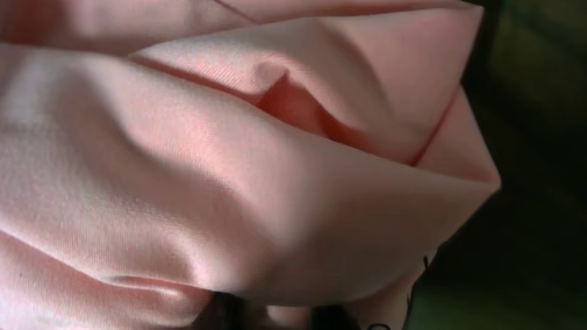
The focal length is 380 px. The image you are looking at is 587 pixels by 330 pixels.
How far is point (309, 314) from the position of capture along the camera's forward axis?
90mm

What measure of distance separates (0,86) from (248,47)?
7.0 centimetres

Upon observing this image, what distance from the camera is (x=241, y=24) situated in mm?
98

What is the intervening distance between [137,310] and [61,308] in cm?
2.3

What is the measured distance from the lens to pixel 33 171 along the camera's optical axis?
9.3 centimetres

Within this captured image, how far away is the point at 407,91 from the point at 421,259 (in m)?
0.04

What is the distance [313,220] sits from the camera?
87mm

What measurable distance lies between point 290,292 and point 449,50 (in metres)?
0.07

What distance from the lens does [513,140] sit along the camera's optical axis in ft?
0.29

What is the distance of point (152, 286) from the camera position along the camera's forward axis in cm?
9.3

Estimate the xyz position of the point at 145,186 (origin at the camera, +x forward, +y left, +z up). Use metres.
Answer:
(0.091, 0.037, -0.005)

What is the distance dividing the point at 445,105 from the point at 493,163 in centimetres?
1.8

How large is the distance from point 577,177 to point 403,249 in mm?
42

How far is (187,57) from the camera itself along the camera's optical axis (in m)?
0.09

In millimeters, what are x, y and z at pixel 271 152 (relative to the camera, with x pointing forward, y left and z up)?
(87, 5, 3)

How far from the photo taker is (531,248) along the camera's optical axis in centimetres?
9.3

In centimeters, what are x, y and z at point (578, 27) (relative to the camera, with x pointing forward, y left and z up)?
(8.3, -6.0, 2.9)

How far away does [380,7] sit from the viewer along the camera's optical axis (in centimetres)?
9.1
